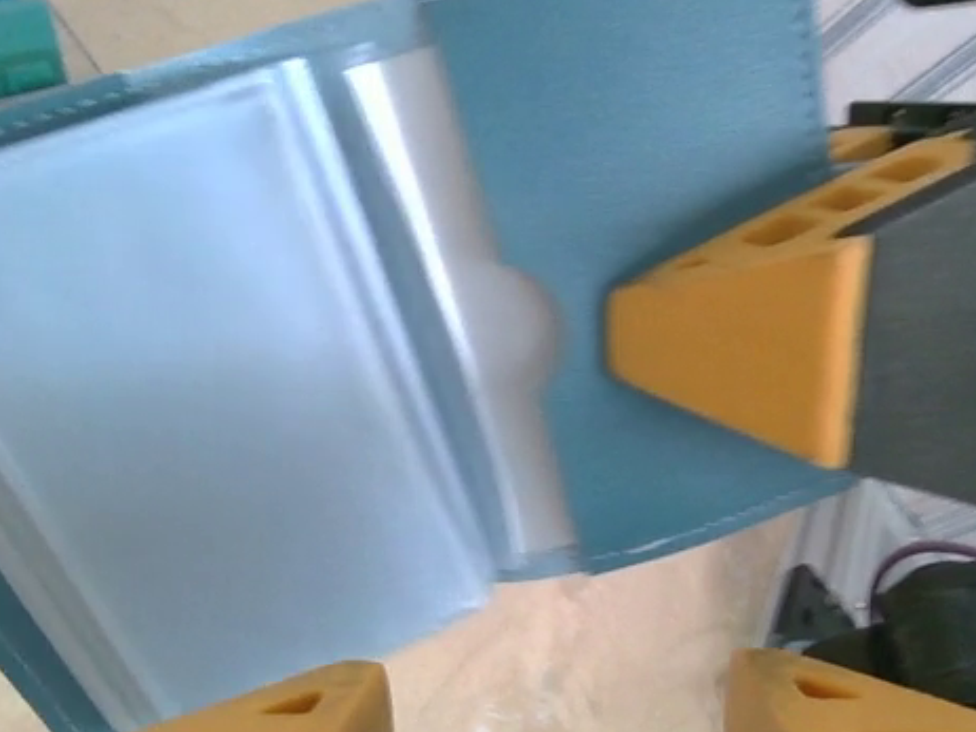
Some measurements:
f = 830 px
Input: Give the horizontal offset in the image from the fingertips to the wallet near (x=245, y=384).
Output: Roughly 0.046 meters left for the wallet near (x=245, y=384).
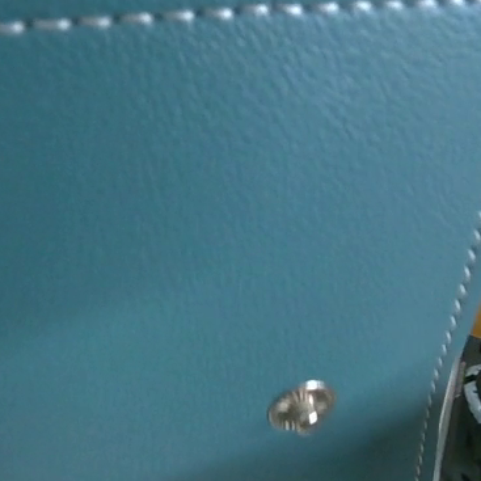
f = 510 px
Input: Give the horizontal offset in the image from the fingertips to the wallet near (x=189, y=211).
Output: Roughly 0.010 meters left for the wallet near (x=189, y=211).
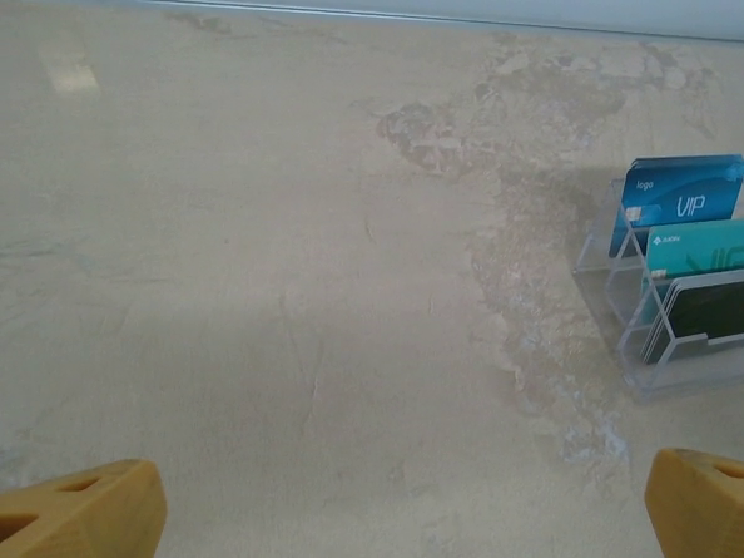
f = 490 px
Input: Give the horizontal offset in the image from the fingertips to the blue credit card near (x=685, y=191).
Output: Roughly 0.174 meters right for the blue credit card near (x=685, y=191).
